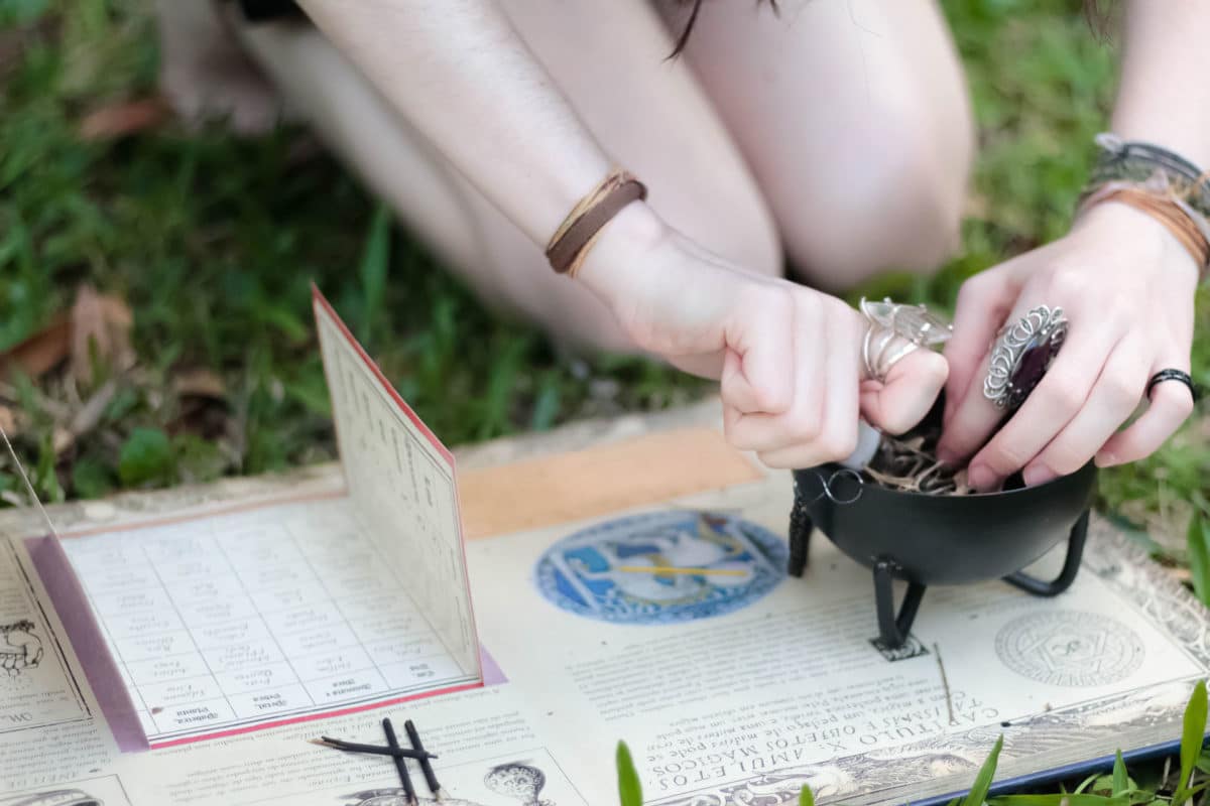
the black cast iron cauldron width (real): 11.5 cm
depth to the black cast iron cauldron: 80.1 cm
